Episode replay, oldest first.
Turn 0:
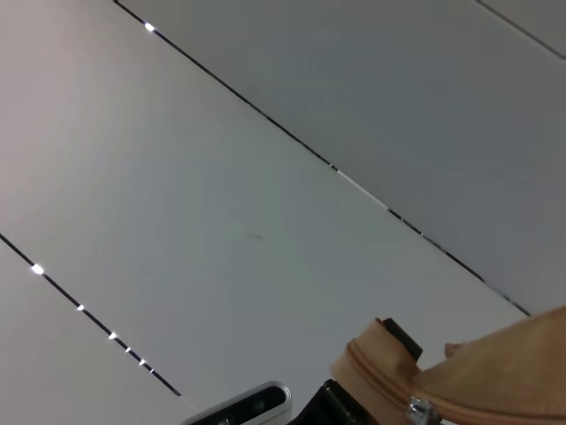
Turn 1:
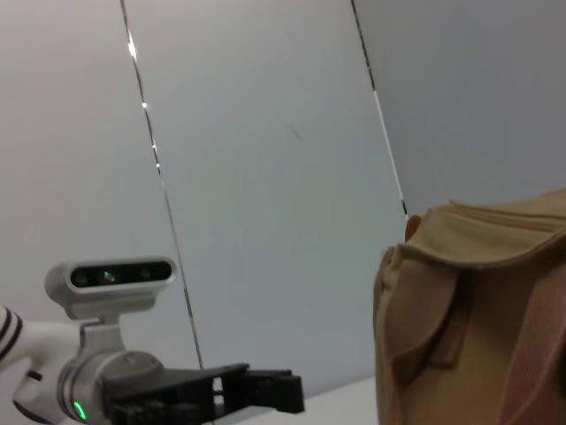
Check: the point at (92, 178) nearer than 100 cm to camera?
yes
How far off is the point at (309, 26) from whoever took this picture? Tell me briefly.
That's 93.7 cm.
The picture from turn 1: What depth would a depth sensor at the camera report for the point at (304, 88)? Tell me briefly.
That's 91.8 cm.
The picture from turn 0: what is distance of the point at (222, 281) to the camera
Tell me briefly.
It's 77.6 cm away.
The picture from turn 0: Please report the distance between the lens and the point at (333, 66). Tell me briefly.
Its depth is about 65.3 cm.
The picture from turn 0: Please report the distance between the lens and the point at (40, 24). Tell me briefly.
88.6 cm from the camera.
